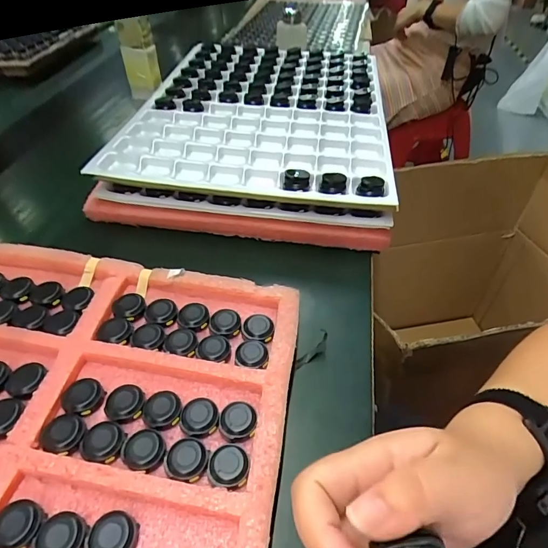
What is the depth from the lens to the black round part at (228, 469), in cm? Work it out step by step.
Edge pixels: (229, 443), (229, 489)
Physical size across the line of sight ~ 3.3 cm
Apparent size = 489 - 443 = 46 px
Focal length ~ 400 px
Distance = focal length * physical size / apparent size = 400 * 3.3 / 46 = 28.7 cm
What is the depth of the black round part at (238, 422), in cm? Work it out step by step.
Edge pixels: (238, 401), (238, 442)
Physical size across the line of sight ~ 3.2 cm
Apparent size = 442 - 401 = 41 px
Distance = focal length * physical size / apparent size = 400 * 3.2 / 41 = 31.2 cm
